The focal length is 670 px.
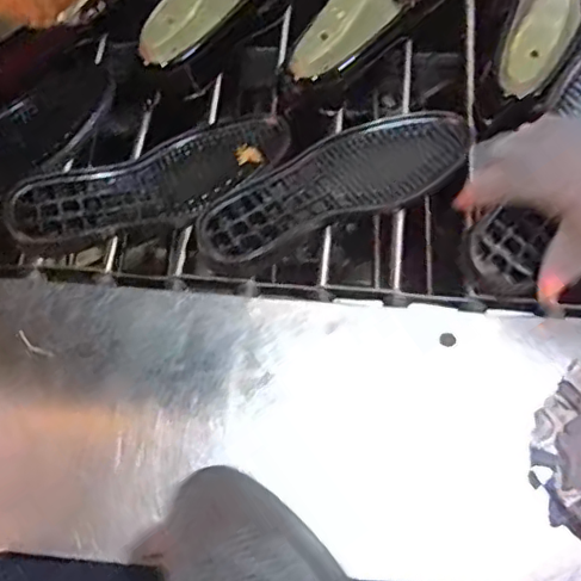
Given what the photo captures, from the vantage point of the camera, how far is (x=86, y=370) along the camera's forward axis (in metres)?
0.523

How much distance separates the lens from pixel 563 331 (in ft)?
1.844

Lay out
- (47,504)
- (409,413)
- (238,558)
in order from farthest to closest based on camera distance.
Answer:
(409,413) > (47,504) > (238,558)

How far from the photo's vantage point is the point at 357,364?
0.545m

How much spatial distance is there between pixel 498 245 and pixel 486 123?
0.156m

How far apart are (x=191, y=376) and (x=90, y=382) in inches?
3.23

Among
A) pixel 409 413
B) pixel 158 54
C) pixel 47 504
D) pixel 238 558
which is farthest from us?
pixel 158 54

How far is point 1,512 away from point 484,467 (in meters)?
0.365

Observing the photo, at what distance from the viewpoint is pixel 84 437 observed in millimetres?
507

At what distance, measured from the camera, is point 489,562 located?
49.4 centimetres

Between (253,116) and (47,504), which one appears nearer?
(47,504)

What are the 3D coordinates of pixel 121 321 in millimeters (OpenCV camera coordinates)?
(-140, 27, 535)

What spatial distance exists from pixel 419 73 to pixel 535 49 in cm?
36.7

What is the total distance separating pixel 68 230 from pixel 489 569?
0.445 m

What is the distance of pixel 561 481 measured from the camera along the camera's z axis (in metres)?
0.492

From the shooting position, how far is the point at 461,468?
518 millimetres

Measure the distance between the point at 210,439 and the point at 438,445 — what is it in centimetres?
17.6

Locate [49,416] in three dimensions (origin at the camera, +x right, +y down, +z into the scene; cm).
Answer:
(-19.3, 10.1, 51.0)

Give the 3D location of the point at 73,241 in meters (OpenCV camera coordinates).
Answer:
(-0.202, -0.044, 0.603)

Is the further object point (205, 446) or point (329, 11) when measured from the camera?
point (329, 11)

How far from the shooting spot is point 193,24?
0.636 meters

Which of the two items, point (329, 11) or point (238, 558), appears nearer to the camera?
point (238, 558)

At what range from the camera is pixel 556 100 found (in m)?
0.651
